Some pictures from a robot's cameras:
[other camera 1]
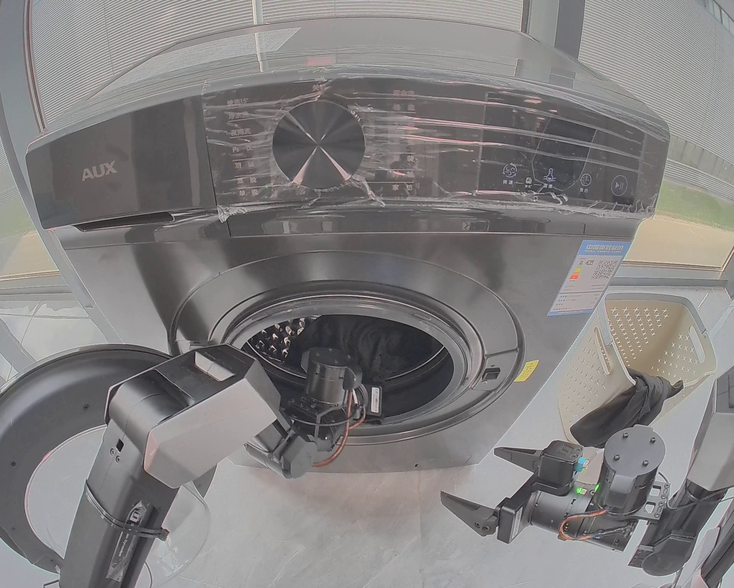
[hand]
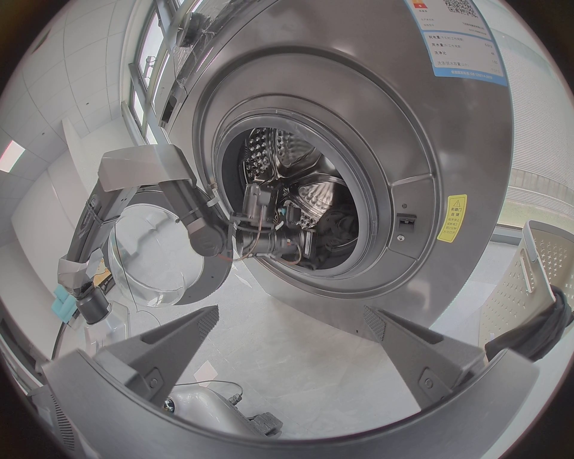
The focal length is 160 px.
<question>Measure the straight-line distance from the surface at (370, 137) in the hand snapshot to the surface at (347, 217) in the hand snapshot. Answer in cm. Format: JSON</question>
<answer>{"answer_cm": 25.4}</answer>
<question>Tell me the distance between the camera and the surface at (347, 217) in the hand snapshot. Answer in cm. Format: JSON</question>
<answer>{"answer_cm": 35.7}</answer>
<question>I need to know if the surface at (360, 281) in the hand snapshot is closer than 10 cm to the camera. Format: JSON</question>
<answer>{"answer": false}</answer>
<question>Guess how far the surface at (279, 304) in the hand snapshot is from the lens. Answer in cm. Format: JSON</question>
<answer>{"answer_cm": 63.0}</answer>
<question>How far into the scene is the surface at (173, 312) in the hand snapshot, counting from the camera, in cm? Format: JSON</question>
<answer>{"answer_cm": 75.3}</answer>
